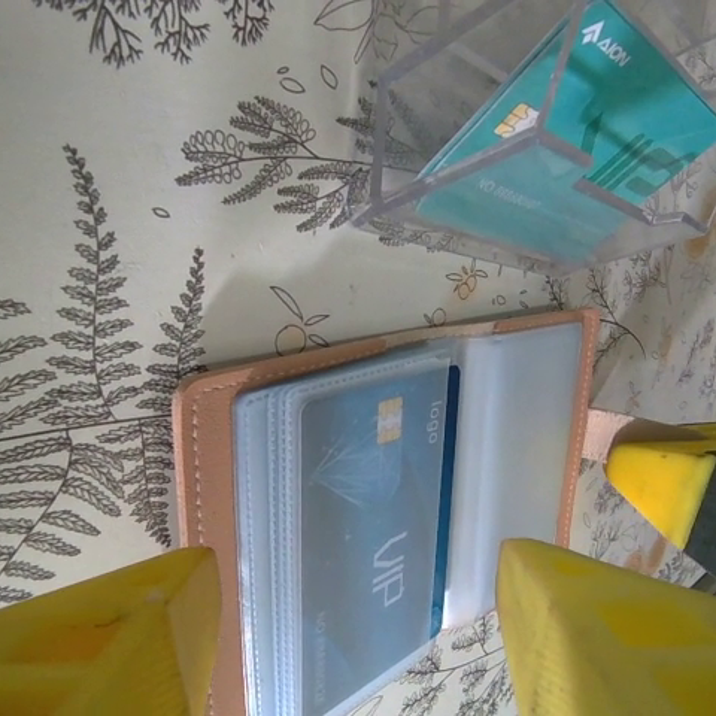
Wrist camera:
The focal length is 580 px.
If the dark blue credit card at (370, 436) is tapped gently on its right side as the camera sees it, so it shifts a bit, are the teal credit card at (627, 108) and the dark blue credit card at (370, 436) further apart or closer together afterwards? further apart
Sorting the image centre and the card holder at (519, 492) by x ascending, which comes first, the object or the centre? the centre
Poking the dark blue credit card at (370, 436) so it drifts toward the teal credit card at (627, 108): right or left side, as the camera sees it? left
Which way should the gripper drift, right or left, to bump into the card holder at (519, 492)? right
